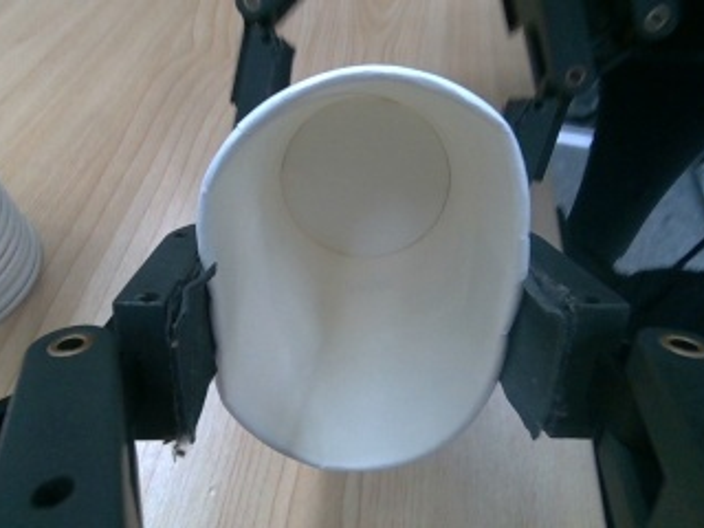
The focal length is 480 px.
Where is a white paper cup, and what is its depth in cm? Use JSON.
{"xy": [366, 203], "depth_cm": 13.2}
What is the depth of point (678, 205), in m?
1.065
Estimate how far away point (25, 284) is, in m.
0.199
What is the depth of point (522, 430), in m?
0.180
